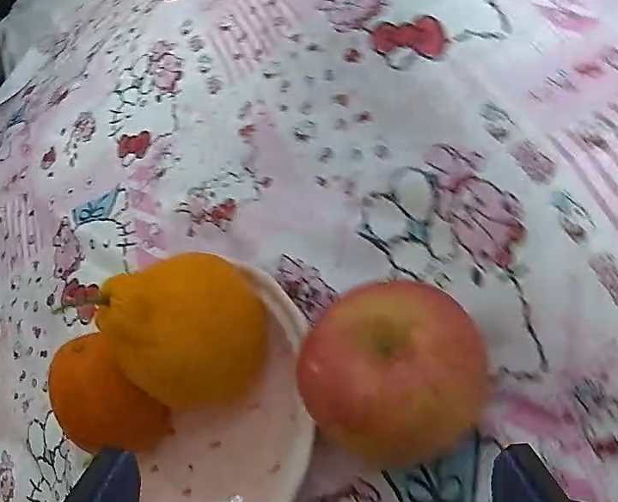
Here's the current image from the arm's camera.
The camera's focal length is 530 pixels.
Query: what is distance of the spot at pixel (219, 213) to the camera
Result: It's about 37 cm away.
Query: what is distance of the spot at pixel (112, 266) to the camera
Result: It's about 41 cm away.
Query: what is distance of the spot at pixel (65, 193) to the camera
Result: It's about 49 cm away.
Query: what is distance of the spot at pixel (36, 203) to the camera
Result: It's about 52 cm away.
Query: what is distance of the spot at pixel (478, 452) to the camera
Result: It's about 22 cm away.
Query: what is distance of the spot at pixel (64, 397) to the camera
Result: It's about 28 cm away.
